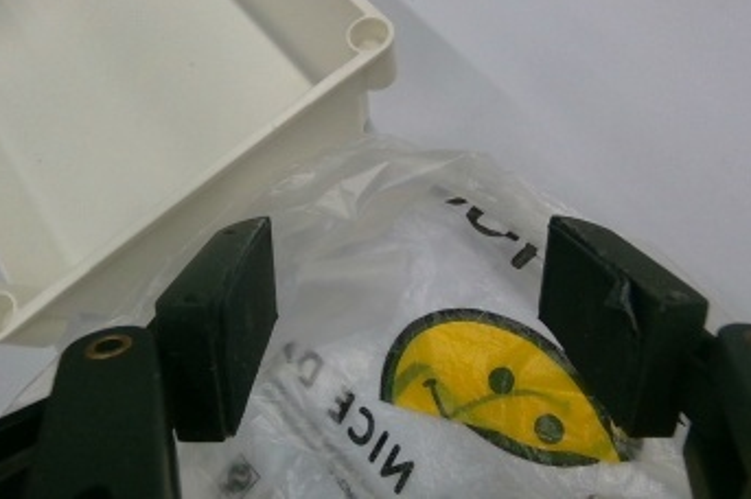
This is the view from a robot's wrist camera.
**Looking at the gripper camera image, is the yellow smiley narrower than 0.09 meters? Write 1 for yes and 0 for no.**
1

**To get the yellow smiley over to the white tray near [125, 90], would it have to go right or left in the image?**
left

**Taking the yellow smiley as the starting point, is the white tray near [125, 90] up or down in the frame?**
up

